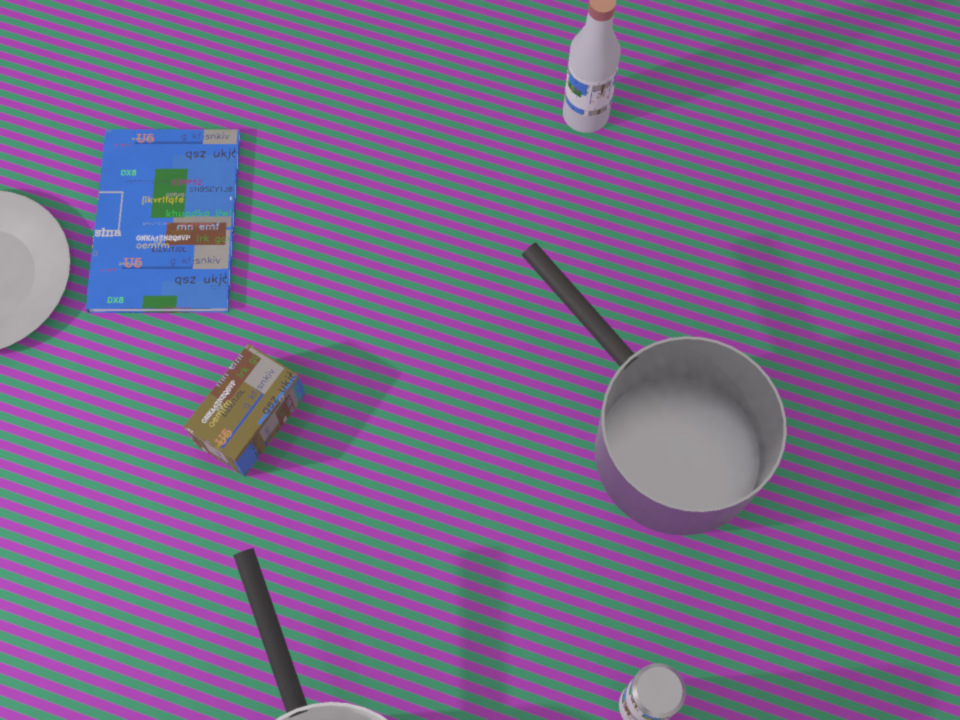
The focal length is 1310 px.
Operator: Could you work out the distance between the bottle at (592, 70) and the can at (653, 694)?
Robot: I'd say 0.72 m.
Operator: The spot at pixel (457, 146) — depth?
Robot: I'd estimate 1.67 m.
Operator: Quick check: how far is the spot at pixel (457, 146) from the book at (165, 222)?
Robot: About 0.38 m, straight-line.
